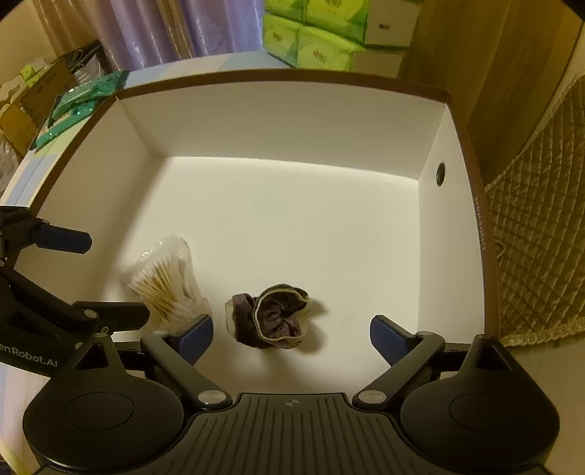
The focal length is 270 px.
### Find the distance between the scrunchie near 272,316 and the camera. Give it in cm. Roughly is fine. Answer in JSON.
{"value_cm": 18}

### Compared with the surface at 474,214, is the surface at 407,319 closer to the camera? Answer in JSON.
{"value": false}

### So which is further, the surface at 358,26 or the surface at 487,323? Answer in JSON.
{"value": "surface at 358,26"}

